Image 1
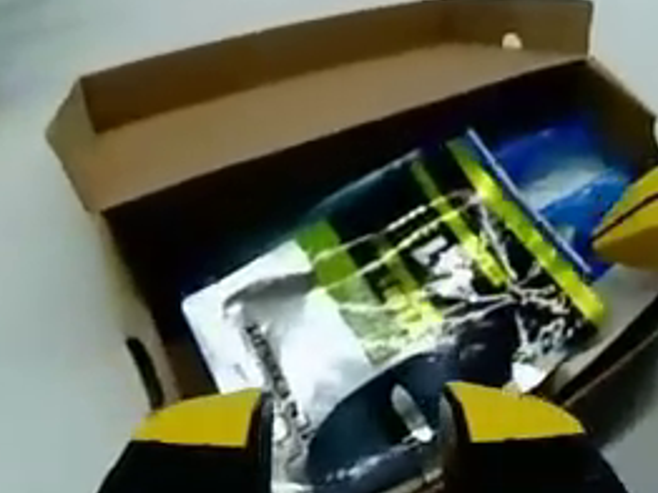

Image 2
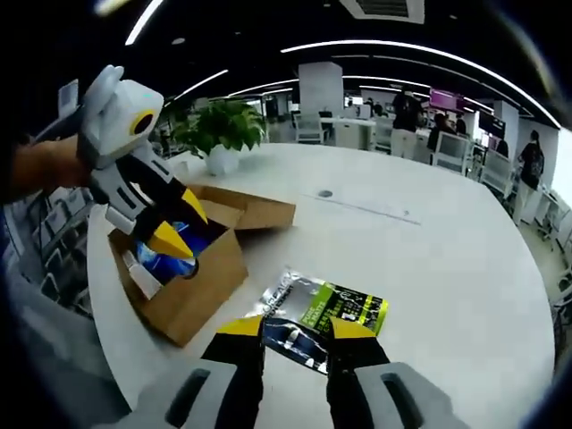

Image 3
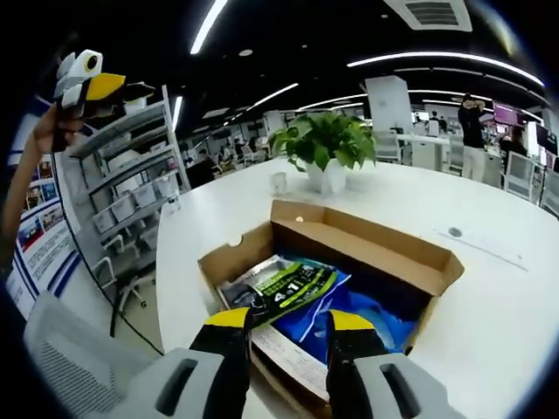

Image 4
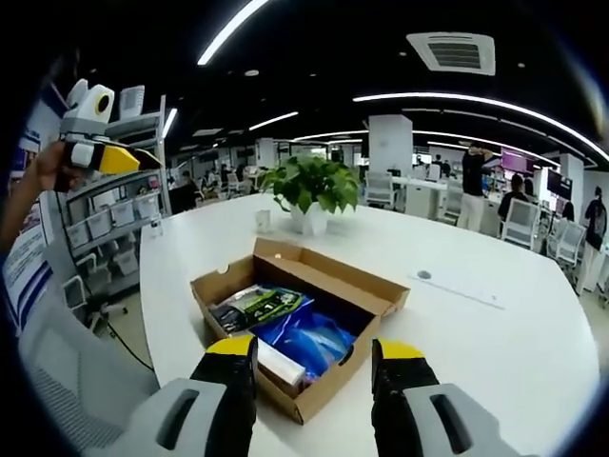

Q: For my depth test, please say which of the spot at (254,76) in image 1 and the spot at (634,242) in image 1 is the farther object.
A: The spot at (254,76) in image 1 is farther.
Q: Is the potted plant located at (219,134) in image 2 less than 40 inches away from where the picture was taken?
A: Yes.
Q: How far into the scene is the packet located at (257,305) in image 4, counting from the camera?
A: 12.5 inches, roughly.
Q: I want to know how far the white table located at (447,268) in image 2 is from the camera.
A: 9.8 inches.
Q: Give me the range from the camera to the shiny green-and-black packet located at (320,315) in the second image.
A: About 8.6 inches from the camera.
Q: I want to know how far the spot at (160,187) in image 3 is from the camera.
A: About 68.0 inches.
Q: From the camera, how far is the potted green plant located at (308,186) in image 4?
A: The camera is 25.6 inches from the potted green plant located at (308,186) in image 4.
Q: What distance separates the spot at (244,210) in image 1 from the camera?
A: 9.8 inches from the camera.
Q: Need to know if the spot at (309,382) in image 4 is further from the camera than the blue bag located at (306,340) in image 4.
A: No.
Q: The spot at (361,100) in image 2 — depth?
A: It's roughly 177.6 inches from the lens.
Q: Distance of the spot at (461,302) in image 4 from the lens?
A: Somewhere near 14.0 inches.
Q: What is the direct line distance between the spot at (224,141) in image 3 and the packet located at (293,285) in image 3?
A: It's about 261.3 inches.
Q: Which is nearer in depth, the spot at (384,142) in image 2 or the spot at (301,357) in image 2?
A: The spot at (301,357) in image 2, I think.
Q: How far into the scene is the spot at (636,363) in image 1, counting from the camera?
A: Its depth is about 10.7 inches.
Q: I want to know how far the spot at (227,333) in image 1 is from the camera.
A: About 9.6 inches from the camera.
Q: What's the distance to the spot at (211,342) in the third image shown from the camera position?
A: 2.6 inches.
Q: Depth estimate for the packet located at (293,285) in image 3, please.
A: The packet located at (293,285) in image 3 sits about 9.0 inches away.
